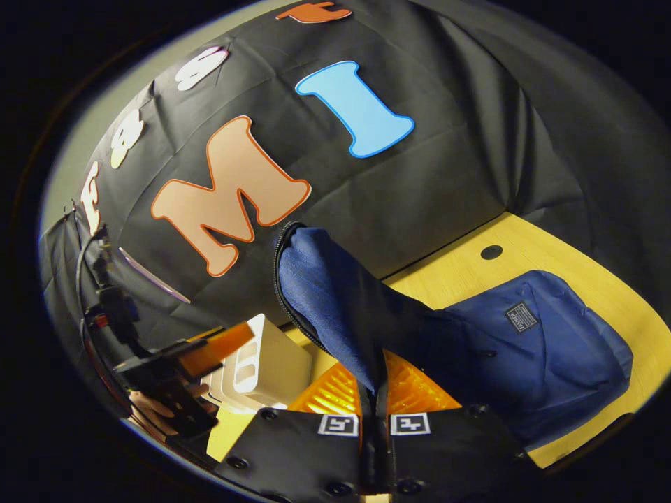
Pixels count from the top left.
the tabletop at (x=556, y=258) → the spot at pixel (x=463, y=330) length (meters): 0.280
deeper of the spot at pixel (x=463, y=330) and the spot at pixel (x=378, y=247): spot at pixel (x=378, y=247)
the bookshelf at (x=263, y=362)/the spot at pixel (x=293, y=265) farther from lens: bookshelf at (x=263, y=362)
the tabletop at (x=556, y=258) distance from viewpoint (meters): 0.276
